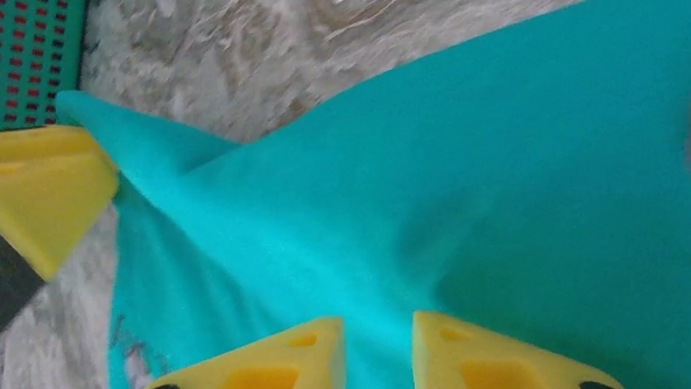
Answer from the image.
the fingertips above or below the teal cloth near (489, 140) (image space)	below
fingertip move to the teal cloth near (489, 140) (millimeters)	right 30, up 26, forward 43
